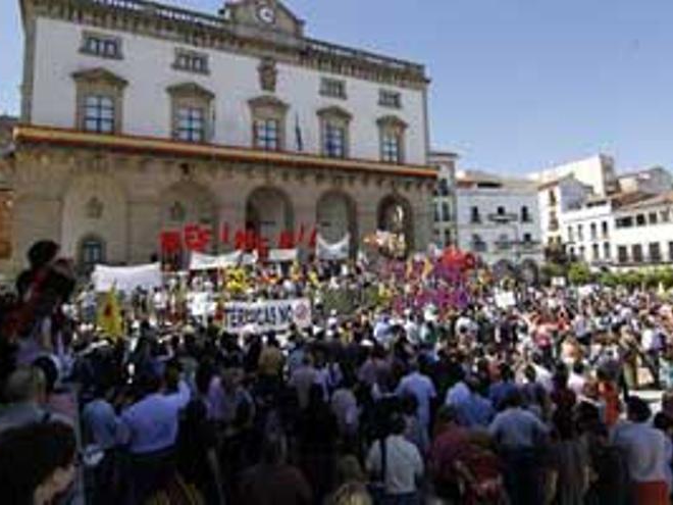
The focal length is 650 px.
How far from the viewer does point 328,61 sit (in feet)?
129

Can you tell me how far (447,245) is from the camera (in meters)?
57.6

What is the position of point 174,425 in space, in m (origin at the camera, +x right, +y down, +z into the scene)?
(-1.59, 1.70, 6.44)

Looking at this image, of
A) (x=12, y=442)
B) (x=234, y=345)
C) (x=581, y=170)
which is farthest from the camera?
(x=581, y=170)

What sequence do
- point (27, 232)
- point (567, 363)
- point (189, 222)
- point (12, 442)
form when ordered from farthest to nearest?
point (189, 222) → point (27, 232) → point (567, 363) → point (12, 442)

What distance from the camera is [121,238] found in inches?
1243

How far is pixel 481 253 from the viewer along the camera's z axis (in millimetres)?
60117

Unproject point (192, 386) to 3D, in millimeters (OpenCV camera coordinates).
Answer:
(-1733, 1606, 7878)

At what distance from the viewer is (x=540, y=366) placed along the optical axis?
41.4ft

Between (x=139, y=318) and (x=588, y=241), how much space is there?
52834 mm

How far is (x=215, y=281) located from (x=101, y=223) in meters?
8.45

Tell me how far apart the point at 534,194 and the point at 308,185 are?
3255 centimetres

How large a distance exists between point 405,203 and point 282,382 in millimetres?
33593

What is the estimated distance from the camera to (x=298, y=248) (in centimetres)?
3462

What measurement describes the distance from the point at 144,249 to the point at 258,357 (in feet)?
77.9

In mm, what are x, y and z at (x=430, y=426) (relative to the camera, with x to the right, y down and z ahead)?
(1147, 2120, 7892)

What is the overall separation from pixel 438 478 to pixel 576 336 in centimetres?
1420

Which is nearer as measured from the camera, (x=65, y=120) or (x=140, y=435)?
(x=140, y=435)

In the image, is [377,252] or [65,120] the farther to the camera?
[377,252]

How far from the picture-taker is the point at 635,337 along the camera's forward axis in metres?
17.2

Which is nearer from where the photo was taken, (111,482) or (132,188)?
(111,482)

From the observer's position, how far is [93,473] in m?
6.76

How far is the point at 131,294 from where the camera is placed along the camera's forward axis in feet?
72.6
